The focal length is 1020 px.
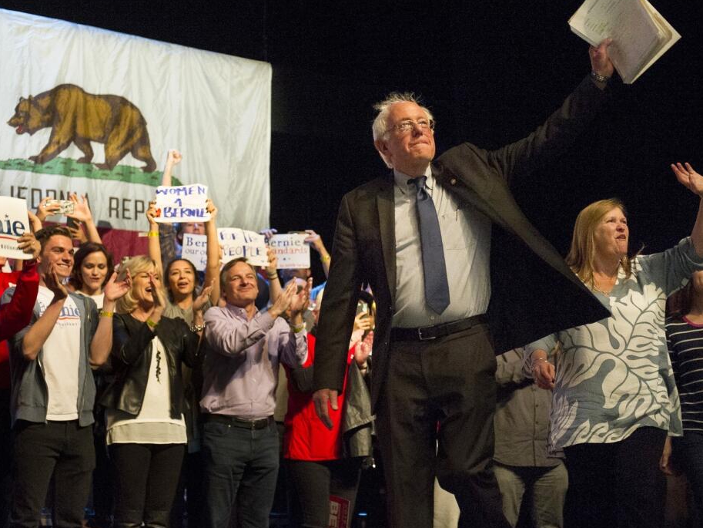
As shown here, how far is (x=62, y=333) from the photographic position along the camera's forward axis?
14.8ft

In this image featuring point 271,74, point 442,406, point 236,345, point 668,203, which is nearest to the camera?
point 442,406

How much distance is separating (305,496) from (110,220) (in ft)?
9.36

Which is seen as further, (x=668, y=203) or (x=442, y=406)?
(x=668, y=203)

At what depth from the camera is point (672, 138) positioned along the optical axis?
20.6 feet

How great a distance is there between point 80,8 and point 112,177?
4.02 feet

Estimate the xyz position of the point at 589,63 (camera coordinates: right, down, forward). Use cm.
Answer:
(166, -140, 708)

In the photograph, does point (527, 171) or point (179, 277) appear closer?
point (527, 171)

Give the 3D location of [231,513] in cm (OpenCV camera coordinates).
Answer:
(-60, 124, 509)

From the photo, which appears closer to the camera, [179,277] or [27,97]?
[179,277]

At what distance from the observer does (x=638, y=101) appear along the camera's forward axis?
21.1ft

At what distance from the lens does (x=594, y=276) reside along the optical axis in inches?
143

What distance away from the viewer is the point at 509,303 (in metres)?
3.11

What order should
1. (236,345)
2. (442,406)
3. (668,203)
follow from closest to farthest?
(442,406), (236,345), (668,203)

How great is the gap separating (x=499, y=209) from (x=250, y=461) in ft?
7.72

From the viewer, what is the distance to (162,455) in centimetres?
468

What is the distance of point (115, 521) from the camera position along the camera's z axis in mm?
4598

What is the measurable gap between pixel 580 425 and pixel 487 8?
5.01 meters

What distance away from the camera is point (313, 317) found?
593 centimetres

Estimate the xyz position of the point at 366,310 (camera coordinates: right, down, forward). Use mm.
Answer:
(86, 258, 5699)

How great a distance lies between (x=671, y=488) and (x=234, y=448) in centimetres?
225

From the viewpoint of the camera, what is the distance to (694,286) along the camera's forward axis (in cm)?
453

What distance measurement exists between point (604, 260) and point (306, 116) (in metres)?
4.83
